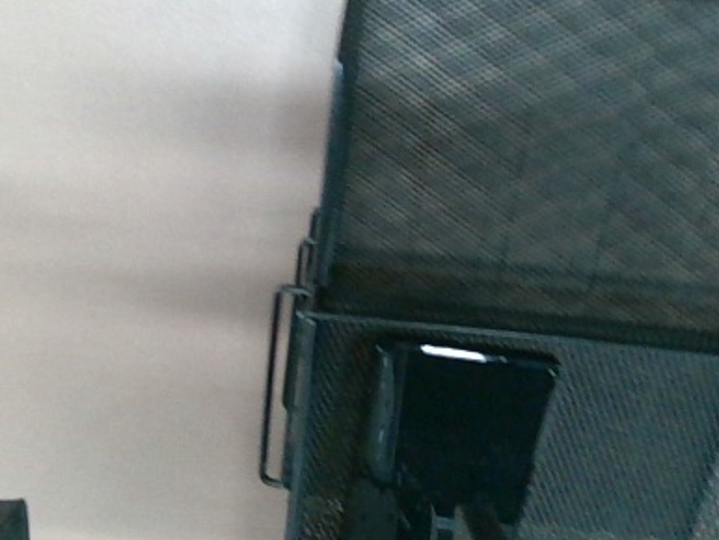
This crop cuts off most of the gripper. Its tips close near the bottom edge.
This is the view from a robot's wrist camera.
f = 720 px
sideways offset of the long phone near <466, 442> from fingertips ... right: 3.1 inches
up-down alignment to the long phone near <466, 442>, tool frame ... down: 1.1 inches
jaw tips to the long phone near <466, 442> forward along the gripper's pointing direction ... 4.6 inches
